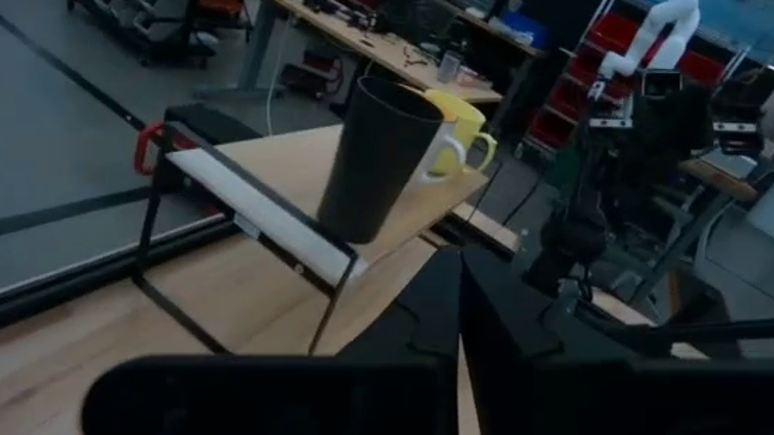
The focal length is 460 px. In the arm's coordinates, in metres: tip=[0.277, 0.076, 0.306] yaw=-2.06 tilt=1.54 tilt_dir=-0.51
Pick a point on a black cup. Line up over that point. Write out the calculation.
Black cup: pixel (379, 159)
Going straight down, the gripper lands: below the image
Error right in the image ≈ -0.018 m
Error up in the image ≈ 0.249 m
Image right, in the arm's axes = (cos(yaw), sin(yaw)) = (cos(-2.06), sin(-2.06)) = (-0.470, -0.883)
Image up, in the arm's axes = (-sin(yaw), cos(yaw)) = (0.883, -0.470)
Move = error right × image right + error up × image up = -0.018 × (-0.470, -0.883) + 0.249 × (0.883, -0.470) = (0.228, -0.101) m
New position = tip + move = (0.277, 0.076) + (0.228, -0.101) = (0.505, -0.025) m
Distance to move = √(0.228² + (-0.101)²) = 0.249 m
Already lined up (within 0.02 m)? 0.249 ≥ 0.02, so no
